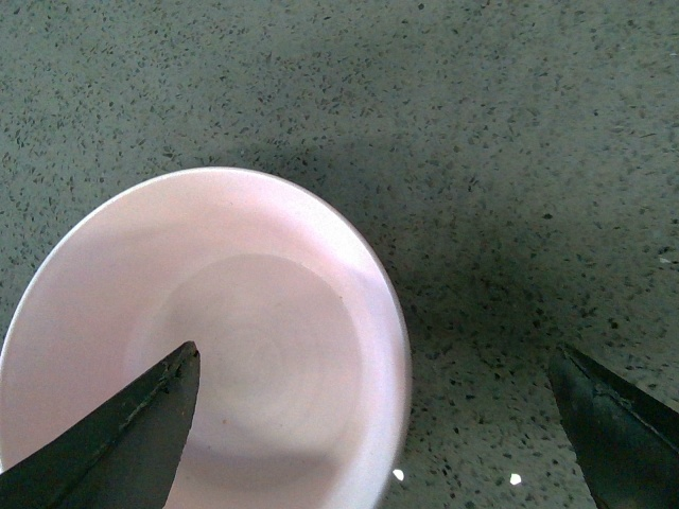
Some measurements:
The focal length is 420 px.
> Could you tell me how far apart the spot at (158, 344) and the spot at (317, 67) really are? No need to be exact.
124 mm
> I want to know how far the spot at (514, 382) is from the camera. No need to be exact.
132 mm
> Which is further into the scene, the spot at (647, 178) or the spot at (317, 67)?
The spot at (317, 67)
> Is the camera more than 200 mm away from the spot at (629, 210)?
No
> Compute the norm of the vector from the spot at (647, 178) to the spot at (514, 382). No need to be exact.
81 mm
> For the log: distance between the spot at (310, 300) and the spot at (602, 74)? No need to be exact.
132 mm
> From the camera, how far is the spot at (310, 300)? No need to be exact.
148 mm
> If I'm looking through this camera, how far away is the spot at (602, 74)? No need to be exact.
150 mm
